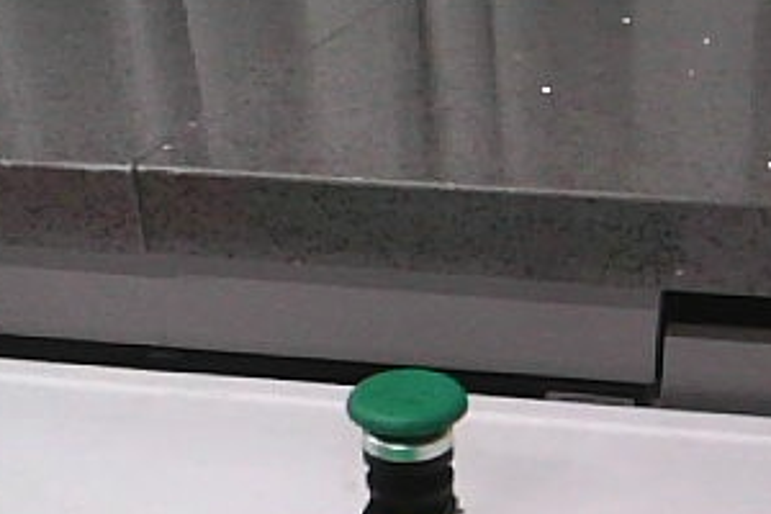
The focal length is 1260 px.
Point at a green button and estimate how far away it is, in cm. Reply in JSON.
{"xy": [402, 407], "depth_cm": 39.1}
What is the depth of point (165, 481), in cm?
50.2
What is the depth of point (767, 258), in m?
0.50
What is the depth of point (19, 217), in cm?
55.4
